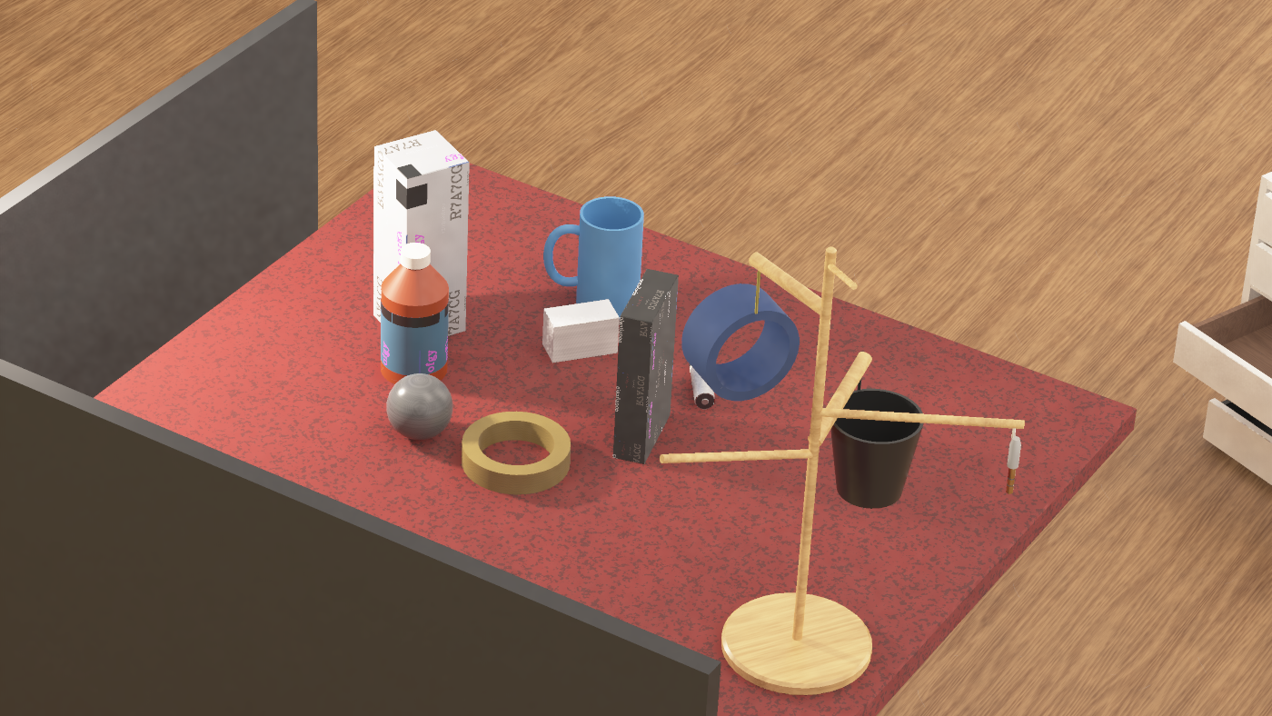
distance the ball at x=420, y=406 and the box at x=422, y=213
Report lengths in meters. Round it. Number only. 0.2
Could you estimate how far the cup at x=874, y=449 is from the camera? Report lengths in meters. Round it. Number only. 3.4
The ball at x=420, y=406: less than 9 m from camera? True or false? True.
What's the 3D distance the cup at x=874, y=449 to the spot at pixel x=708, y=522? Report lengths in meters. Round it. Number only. 0.3
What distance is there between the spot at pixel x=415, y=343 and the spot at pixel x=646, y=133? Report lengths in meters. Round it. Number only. 2.3
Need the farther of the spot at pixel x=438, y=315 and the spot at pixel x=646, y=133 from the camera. spot at pixel x=646, y=133
